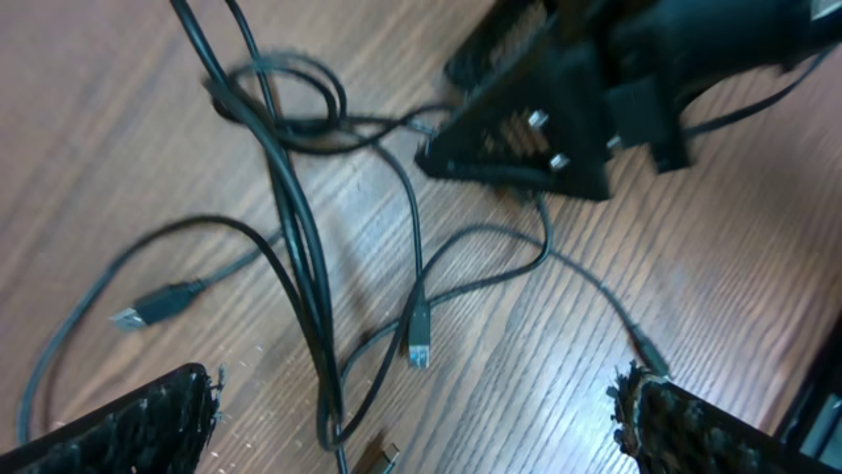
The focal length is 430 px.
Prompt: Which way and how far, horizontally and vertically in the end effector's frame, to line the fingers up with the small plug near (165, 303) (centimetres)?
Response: left by 14.4 cm; down by 6.6 cm

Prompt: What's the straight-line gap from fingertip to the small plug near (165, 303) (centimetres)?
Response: about 20.2 cm

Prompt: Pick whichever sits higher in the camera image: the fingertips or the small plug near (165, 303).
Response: the small plug near (165, 303)

